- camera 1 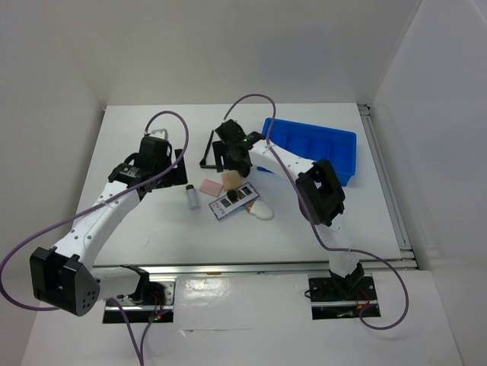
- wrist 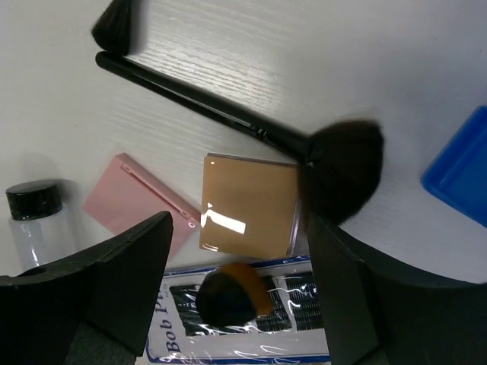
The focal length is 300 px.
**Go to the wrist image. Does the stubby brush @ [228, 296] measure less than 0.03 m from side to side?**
no

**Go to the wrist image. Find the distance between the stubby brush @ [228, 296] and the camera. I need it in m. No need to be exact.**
0.19 m

